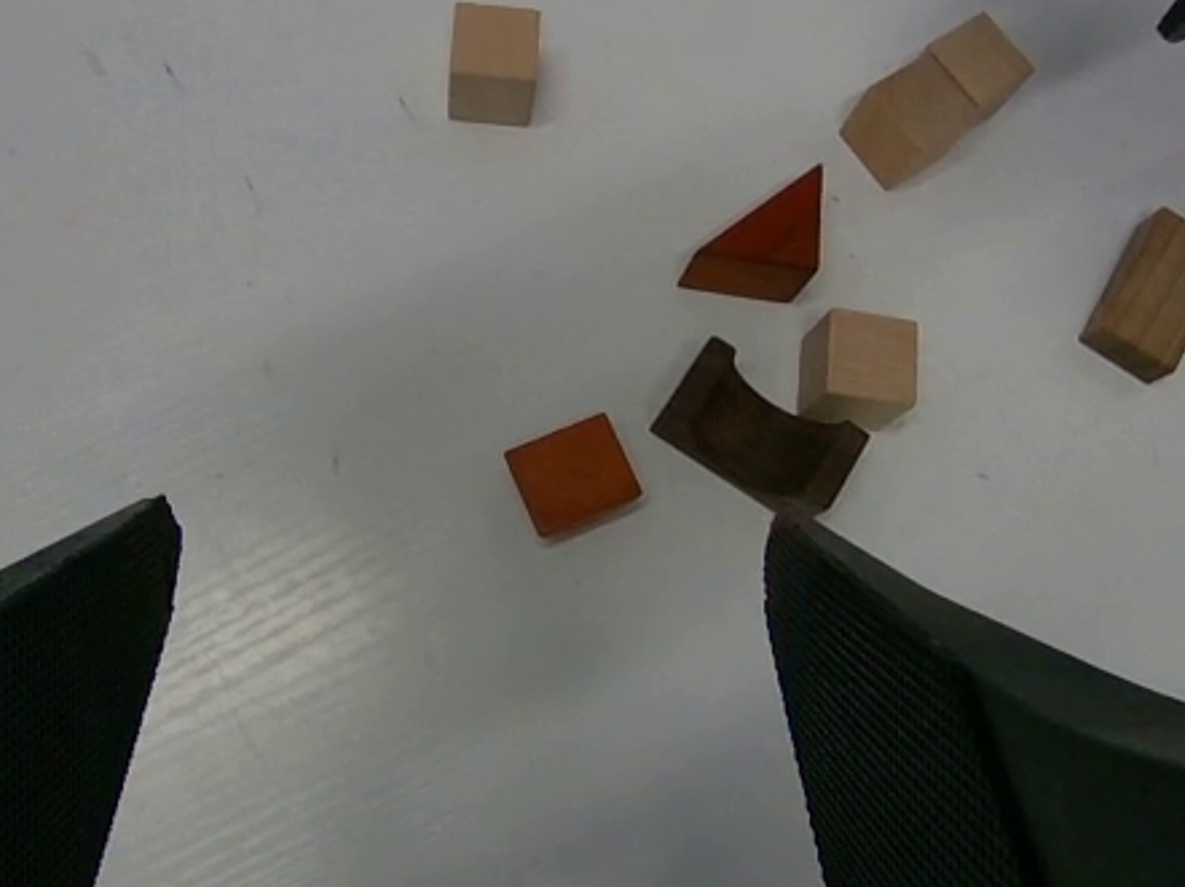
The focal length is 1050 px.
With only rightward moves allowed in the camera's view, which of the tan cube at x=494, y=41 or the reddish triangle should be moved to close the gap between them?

the tan cube

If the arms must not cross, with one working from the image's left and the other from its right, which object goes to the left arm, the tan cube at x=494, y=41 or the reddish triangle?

the tan cube

